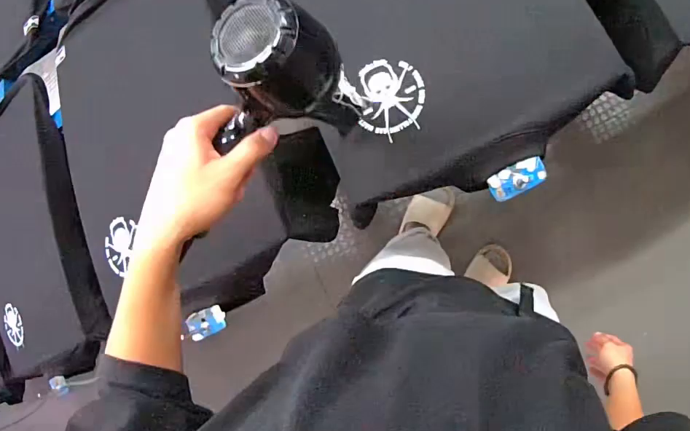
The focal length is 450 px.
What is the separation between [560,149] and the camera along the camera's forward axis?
4.196 feet

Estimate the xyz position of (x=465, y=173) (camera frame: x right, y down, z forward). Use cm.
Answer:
(15.3, -5.3, 55.7)

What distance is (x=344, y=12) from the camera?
586 millimetres

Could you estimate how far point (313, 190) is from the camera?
2.196 ft

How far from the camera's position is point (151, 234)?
1.016 ft

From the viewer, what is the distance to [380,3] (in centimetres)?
57.1

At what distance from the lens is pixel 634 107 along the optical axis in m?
1.126

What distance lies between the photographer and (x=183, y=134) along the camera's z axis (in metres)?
0.325

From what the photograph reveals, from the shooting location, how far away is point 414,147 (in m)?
0.564

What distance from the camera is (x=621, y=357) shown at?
561 mm

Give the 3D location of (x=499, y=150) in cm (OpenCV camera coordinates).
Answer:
(19.4, -8.2, 53.8)

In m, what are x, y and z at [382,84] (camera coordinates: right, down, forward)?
(0.047, -0.173, 0.573)
